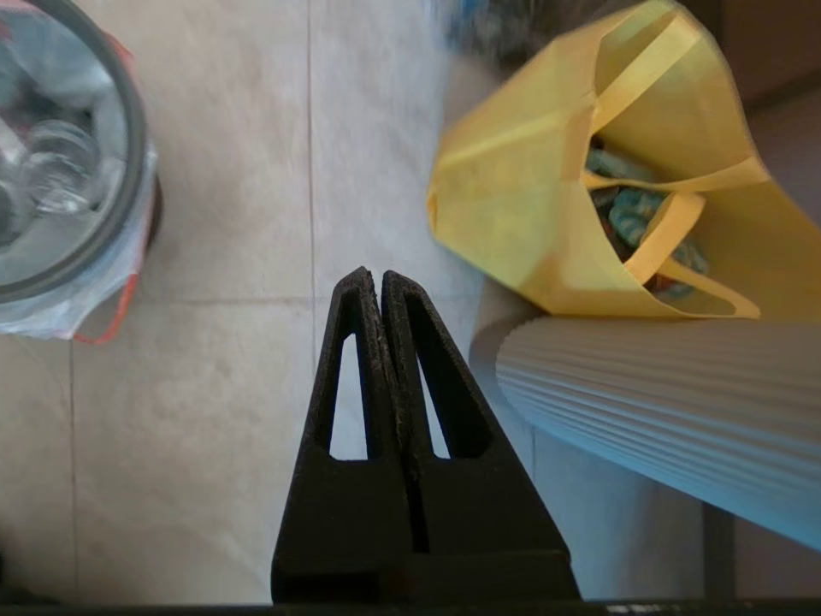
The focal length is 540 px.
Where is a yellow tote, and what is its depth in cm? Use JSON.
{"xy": [628, 82], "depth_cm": 44.8}
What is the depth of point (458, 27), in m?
0.700
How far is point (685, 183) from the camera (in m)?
0.438
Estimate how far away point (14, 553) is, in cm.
66.9
